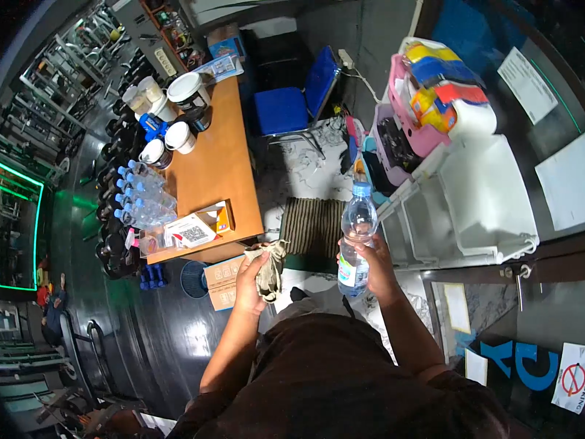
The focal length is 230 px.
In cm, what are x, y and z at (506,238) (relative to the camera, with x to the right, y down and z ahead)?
(75.8, 5.5, 51.8)

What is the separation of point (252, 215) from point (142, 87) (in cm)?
89.6

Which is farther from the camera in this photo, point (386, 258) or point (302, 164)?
point (302, 164)

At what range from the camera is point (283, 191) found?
1.665m

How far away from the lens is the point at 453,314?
0.974m

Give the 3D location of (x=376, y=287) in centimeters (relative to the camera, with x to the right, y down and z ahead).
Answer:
(16.2, 13.0, 39.8)

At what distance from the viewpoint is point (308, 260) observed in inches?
59.65

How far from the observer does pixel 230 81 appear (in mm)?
1120

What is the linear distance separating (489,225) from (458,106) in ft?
1.283

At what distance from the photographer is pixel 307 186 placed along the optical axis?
64.21 inches

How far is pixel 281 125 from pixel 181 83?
26.78 inches

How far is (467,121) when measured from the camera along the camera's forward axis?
41.1 cm

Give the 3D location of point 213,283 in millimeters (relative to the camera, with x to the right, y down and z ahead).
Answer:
(-461, 370, 1217)

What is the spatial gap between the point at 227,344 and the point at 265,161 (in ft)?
5.172

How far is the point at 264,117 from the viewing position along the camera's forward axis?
1358 millimetres

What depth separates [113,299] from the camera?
64.46 inches

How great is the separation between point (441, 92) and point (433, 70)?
0.070m

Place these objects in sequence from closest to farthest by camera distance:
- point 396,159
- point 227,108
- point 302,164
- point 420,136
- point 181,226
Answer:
1. point 420,136
2. point 181,226
3. point 396,159
4. point 227,108
5. point 302,164

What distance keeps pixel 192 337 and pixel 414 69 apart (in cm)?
207.4

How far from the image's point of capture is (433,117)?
54.8 cm

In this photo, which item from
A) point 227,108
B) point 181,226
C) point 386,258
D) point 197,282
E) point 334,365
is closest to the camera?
point 334,365

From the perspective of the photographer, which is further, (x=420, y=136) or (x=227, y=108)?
(x=227, y=108)

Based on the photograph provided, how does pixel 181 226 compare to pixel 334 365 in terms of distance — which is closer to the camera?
pixel 334 365
